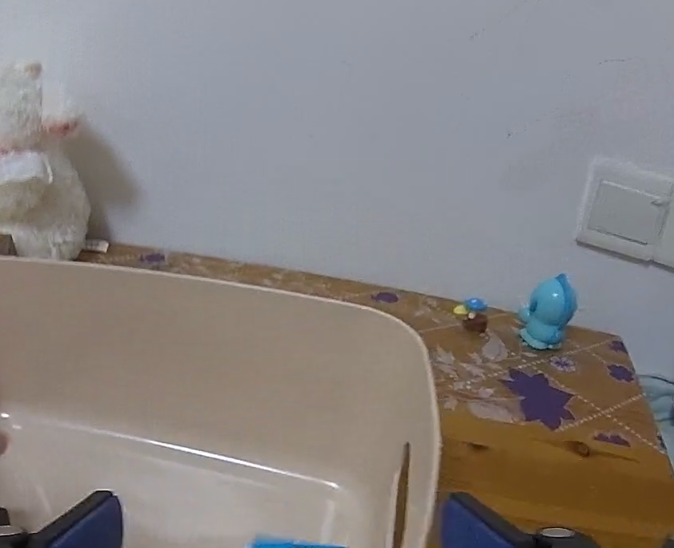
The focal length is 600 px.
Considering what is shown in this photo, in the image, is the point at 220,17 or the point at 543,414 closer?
the point at 543,414

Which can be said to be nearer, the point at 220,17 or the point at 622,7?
the point at 622,7

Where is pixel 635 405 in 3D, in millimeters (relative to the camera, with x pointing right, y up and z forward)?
(266, -107, 471)

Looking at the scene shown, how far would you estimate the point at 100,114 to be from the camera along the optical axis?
596 millimetres

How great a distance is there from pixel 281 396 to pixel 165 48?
40.2 cm

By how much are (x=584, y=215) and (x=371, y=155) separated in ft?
0.712

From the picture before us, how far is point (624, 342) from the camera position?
596mm

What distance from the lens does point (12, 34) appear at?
1.864ft

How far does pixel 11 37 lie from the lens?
0.570 m

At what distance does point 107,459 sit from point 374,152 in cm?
37.4

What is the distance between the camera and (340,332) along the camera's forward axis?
1.025 ft

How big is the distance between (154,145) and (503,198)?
35.7cm

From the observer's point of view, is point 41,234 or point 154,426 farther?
point 41,234

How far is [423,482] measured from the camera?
0.202 meters

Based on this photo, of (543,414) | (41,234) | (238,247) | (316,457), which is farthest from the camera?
(238,247)

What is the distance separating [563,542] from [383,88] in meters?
0.507

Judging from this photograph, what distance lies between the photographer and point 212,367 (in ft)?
1.082

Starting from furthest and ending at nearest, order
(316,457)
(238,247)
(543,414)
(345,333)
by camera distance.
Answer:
(238,247) → (543,414) → (316,457) → (345,333)

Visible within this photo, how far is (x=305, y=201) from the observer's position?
0.599 meters

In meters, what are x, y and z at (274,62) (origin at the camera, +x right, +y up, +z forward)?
(-0.057, 0.205, 0.550)

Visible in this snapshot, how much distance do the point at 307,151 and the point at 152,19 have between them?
0.690ft

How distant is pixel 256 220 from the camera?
0.616m

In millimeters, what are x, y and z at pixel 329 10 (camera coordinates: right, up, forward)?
(-4, 249, 523)
